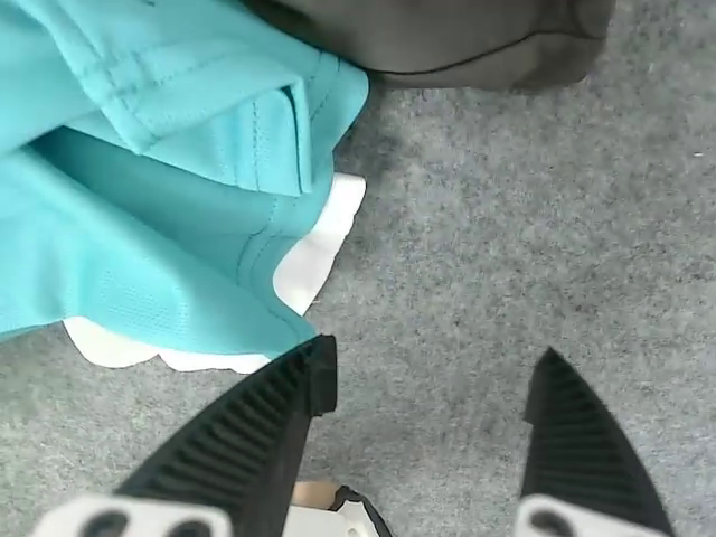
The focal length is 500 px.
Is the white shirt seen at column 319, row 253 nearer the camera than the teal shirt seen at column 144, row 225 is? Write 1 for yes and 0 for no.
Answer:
0
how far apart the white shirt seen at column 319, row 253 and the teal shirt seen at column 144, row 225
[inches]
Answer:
3.6
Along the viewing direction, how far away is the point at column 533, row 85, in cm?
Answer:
19.5
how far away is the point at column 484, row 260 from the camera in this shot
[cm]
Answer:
23.0
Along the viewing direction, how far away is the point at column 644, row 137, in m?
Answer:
0.210
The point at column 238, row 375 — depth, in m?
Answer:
0.252
